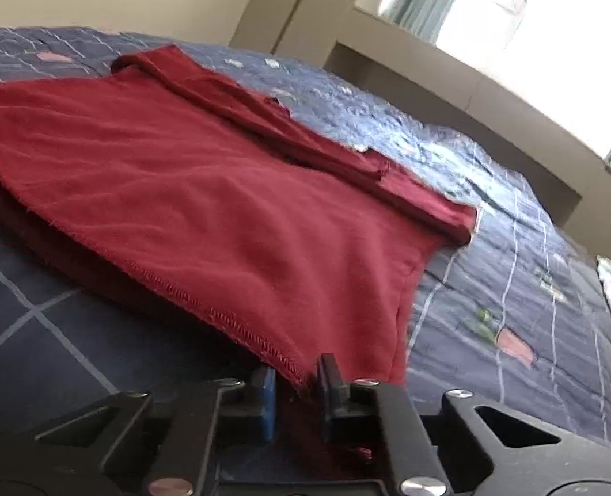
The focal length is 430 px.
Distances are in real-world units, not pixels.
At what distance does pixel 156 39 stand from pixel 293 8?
1.429 metres

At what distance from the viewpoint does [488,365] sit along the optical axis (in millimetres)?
268

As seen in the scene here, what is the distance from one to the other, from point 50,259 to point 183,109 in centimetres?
30.6

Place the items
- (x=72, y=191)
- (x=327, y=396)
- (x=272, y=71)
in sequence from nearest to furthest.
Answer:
(x=327, y=396) → (x=72, y=191) → (x=272, y=71)

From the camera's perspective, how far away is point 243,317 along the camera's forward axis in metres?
0.147

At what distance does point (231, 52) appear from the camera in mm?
946

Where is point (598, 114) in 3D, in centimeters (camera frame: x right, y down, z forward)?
(163.5, -76.0, 192.0)

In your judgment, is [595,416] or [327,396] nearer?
[327,396]

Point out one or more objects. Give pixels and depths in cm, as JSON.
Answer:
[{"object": "garment", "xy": [189, 199], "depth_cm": 24.3}]

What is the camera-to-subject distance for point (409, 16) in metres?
2.067

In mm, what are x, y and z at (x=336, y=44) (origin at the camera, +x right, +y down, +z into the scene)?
(152, -983, 1909)

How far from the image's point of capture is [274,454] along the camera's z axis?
13.1 centimetres

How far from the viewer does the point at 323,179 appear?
41.2 centimetres

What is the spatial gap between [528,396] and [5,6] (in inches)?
61.26

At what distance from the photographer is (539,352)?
339 millimetres

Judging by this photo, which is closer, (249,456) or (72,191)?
(249,456)

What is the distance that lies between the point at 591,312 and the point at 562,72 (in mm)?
1943

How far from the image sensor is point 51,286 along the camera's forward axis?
0.156 m
